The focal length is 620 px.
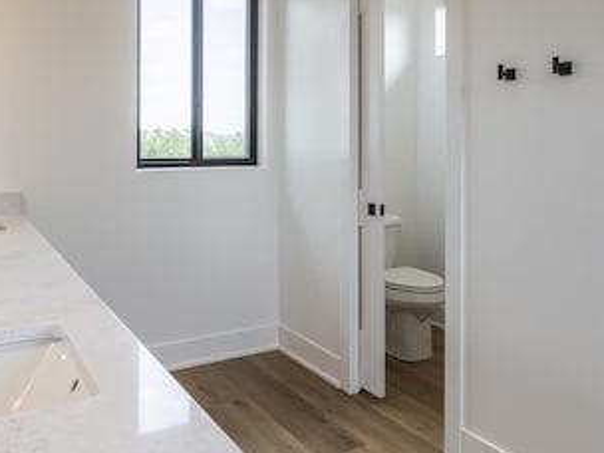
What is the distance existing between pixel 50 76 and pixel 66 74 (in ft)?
0.25

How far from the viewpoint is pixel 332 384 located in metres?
3.33

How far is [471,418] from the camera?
2429mm

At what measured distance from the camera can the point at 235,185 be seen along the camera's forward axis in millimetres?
3652

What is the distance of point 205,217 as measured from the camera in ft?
11.8

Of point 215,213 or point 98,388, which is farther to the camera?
point 215,213

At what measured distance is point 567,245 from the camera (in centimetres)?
195

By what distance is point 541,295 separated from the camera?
2067 mm

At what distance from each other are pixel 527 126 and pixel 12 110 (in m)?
2.40

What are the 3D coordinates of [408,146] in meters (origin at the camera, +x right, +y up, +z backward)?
(0.75, 0.57, -4.26)

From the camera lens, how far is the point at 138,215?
134 inches

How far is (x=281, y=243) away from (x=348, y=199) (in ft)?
2.72

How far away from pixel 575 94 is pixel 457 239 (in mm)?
727

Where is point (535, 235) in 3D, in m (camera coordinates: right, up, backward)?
(0.79, -0.03, -2.06)

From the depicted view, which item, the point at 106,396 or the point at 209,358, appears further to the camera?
the point at 209,358

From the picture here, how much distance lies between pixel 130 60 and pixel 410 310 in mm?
2042

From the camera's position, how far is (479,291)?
2309 millimetres

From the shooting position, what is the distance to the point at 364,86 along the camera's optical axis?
3048mm

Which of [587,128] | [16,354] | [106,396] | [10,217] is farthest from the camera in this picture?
[10,217]

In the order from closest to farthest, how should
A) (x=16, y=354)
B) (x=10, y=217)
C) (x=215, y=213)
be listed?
(x=16, y=354), (x=10, y=217), (x=215, y=213)

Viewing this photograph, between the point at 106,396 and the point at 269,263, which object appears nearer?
the point at 106,396

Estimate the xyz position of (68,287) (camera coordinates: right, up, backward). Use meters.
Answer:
(-0.58, -0.14, -1.62)

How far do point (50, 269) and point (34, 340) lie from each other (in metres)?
0.55
